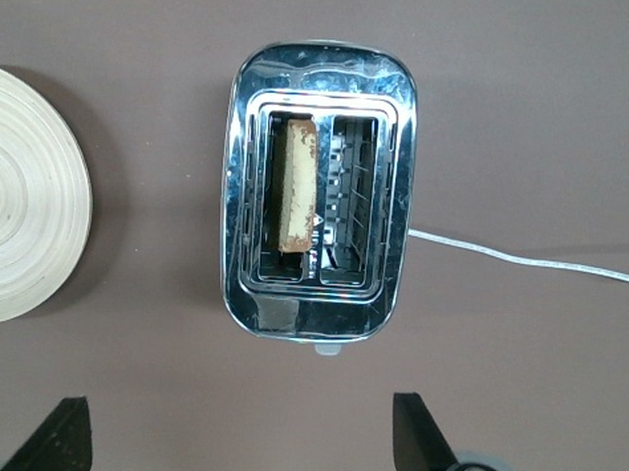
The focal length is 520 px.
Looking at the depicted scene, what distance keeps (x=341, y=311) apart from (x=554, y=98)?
0.36m

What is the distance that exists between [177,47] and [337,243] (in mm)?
287

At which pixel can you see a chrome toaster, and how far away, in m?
[242, 169], 0.410 m

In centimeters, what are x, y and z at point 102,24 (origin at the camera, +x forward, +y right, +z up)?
(55.2, -23.9, 23.8)

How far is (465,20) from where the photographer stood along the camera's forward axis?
57.2 centimetres

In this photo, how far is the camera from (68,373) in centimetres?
62.5

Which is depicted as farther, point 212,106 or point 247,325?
point 212,106

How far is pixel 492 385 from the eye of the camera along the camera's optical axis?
0.65m

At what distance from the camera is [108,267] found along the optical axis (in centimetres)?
60.4

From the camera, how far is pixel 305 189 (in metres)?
0.38

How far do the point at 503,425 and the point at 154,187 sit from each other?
1.703ft

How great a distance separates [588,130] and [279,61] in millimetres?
396

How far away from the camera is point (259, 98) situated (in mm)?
401

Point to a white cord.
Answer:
(538, 263)

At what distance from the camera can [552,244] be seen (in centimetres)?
62.4

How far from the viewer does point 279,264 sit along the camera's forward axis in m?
0.45

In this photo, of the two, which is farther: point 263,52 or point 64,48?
point 64,48

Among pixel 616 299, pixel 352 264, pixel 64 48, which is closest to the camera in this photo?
pixel 352 264

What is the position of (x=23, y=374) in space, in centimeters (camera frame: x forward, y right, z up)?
(62.3, -36.7, -17.6)

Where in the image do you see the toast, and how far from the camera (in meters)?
[299,182], 0.379 meters
